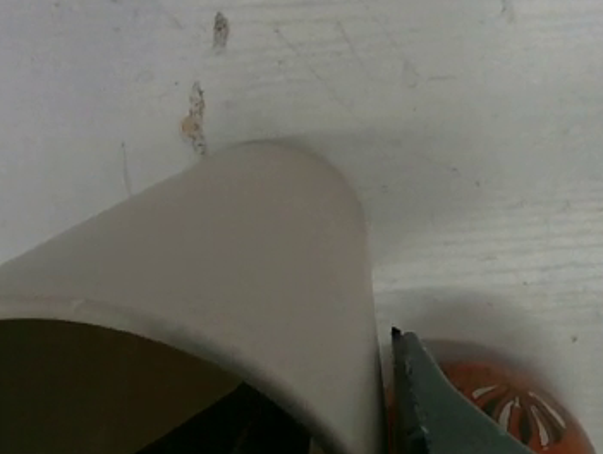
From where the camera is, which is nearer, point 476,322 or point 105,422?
point 105,422

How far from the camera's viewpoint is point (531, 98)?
18.7cm

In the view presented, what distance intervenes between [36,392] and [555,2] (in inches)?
6.30

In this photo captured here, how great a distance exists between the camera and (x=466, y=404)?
98mm

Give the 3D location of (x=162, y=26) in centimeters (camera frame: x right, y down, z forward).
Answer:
(-3.9, -5.7, 20.3)

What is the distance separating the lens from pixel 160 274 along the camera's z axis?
0.347ft

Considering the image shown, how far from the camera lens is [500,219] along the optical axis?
19.9cm

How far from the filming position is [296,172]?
0.190m

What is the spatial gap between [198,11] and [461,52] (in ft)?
0.248

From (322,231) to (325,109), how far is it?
2.05 inches

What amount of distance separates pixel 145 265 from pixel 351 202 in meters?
0.100

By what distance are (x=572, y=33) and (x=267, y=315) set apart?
5.00 inches

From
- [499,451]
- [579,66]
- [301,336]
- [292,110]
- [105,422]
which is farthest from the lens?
[292,110]

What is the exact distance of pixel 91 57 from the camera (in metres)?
0.210

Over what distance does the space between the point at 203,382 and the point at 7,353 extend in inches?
1.70

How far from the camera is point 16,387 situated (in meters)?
0.141

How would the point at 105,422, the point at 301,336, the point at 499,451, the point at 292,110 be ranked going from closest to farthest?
1. the point at 499,451
2. the point at 301,336
3. the point at 105,422
4. the point at 292,110

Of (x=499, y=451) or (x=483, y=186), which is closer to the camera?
(x=499, y=451)

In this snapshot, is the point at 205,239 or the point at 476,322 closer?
the point at 205,239

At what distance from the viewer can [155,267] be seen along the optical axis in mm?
108

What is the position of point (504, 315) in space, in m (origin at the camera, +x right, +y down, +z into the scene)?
(0.065, 0.028, 0.209)

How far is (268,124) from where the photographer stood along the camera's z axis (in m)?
0.205

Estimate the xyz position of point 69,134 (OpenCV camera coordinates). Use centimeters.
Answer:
(-7.1, -2.8, 21.9)
